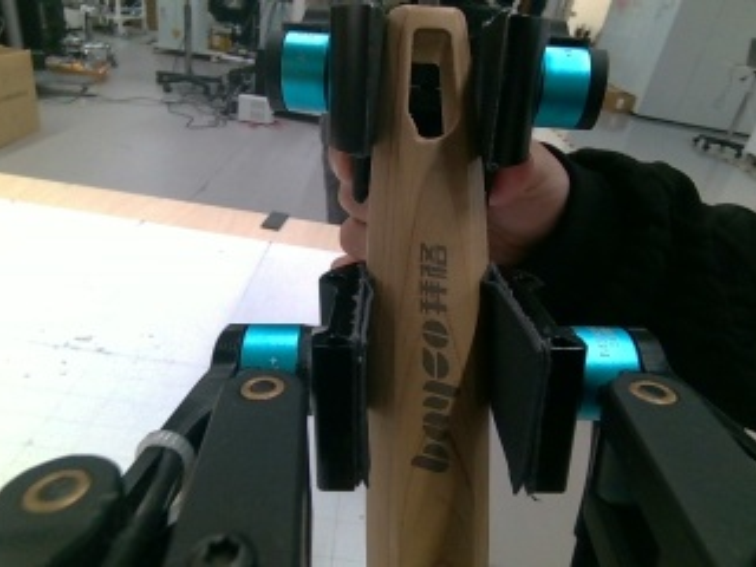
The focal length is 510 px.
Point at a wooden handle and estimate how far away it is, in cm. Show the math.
Position in the image: (426, 194)
Edge pixels: (376, 285), (478, 285)
Size in the image = 478 - 376 = 102 px
Physical size ≈ 1.7 cm
Distance = focal length * physical size / size in the image = 510 * 1.7 / 102 = 8.5 cm
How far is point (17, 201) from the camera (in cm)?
50.3
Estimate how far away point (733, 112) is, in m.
3.909
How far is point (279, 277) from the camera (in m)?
0.459
